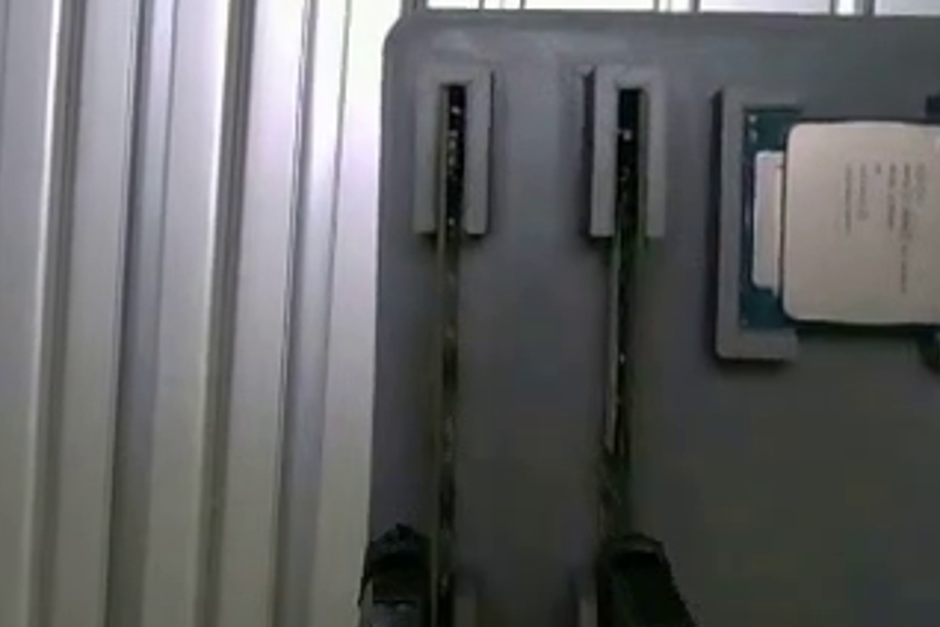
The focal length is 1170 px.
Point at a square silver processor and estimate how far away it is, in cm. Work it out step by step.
Location: (876, 193)
Edge pixels: (874, 122), (874, 323)
Apparent size = 323 - 122 = 201 px
Real size ≈ 4.2 cm
Depth = focal length · real size / apparent size = 1170 · 4.2 / 201 = 24.4 cm
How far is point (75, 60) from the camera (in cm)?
27.2
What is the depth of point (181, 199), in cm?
27.1
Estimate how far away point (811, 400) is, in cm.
25.5
